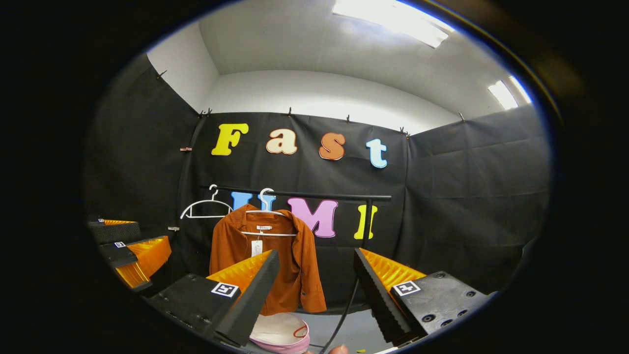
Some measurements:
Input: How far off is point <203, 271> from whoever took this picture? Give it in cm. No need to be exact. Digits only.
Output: 82
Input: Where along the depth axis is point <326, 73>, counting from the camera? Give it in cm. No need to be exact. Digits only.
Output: 175
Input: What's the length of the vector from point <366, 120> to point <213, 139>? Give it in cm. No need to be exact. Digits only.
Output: 136
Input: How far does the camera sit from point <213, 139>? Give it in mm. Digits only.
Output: 1046
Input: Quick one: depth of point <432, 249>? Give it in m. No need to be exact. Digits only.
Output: 0.77
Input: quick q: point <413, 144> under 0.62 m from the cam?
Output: No
